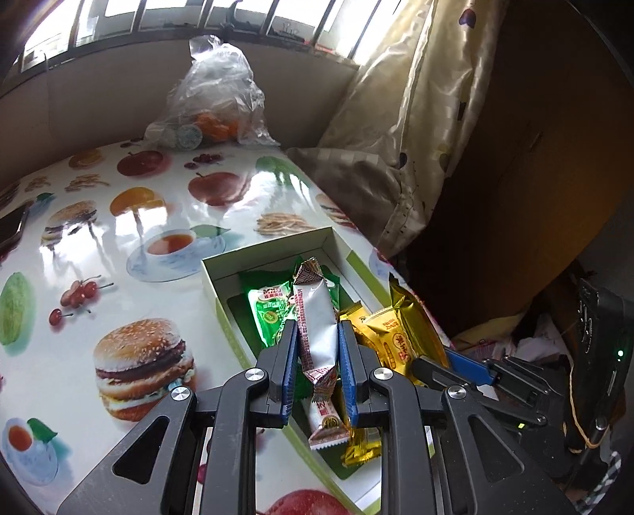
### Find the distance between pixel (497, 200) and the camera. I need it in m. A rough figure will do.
0.63 metres

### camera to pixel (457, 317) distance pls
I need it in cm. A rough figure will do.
87 centimetres

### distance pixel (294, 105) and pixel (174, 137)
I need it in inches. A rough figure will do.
13 inches

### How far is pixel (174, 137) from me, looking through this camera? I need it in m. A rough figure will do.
0.32 metres

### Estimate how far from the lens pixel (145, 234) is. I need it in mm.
219 millimetres

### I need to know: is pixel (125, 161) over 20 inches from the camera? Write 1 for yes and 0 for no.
0

